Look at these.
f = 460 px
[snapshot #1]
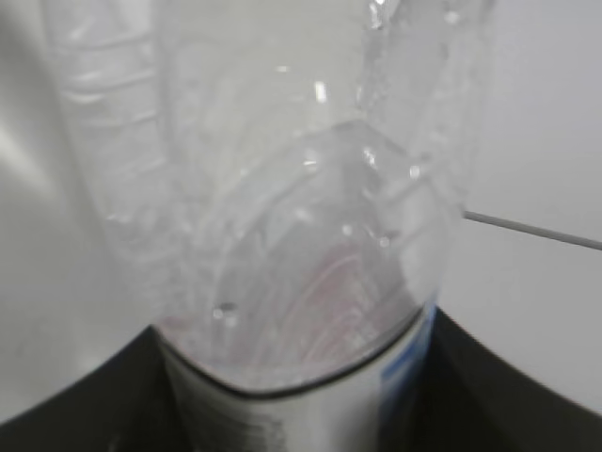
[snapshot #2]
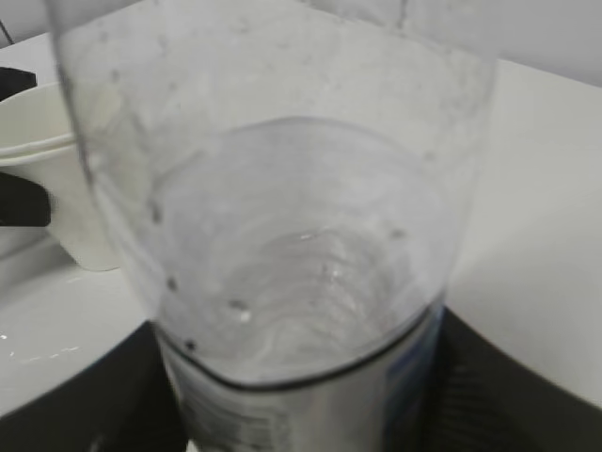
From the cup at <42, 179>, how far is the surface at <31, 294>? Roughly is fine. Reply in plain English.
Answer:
Taking depth into account, the cup at <42, 179> and the surface at <31, 294> are 8 cm apart.
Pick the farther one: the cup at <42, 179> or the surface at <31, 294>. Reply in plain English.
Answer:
Seen from the camera, of the cup at <42, 179> and the surface at <31, 294> the further one is the surface at <31, 294>.
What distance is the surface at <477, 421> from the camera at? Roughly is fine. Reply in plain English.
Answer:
Relative to the camera, the surface at <477, 421> sits at a depth of 7 cm.
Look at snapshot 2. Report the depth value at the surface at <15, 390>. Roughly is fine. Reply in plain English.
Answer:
The depth of the surface at <15, 390> is 22 cm.
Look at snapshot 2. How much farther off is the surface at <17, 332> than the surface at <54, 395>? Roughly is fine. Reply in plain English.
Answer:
With the surface at <54, 395> set to zero depth, the surface at <17, 332> sits at 18 cm.
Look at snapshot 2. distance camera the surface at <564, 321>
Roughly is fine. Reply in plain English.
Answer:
Looking through the camera, the surface at <564, 321> is about 20 cm away.
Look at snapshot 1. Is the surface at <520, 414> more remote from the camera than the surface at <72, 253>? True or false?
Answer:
False.
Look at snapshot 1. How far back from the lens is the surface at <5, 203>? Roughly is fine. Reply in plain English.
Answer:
Seen from the camera, the surface at <5, 203> lies at a depth of 16 cm.
